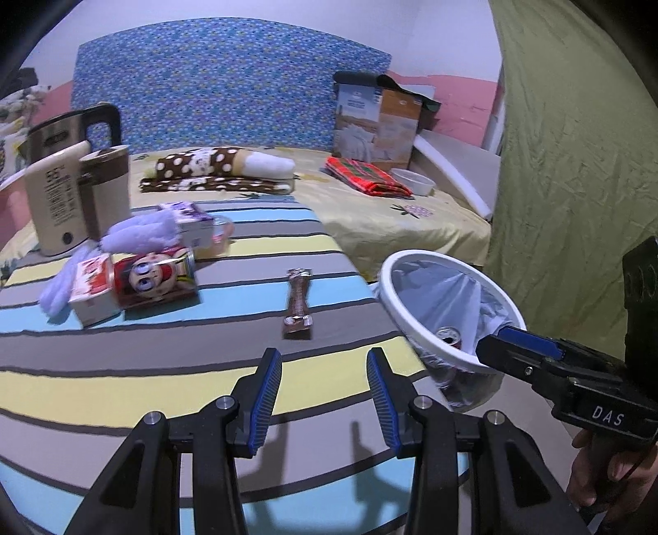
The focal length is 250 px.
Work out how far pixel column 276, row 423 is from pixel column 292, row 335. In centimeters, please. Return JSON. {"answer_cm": 8.5}
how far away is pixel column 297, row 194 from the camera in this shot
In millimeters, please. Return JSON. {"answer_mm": 741}
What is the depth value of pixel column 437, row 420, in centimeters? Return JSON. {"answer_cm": 6.7}
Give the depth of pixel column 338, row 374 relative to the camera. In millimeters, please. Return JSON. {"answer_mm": 200}
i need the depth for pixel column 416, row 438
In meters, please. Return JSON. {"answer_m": 0.065}
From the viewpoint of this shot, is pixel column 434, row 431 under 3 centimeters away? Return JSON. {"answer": false}
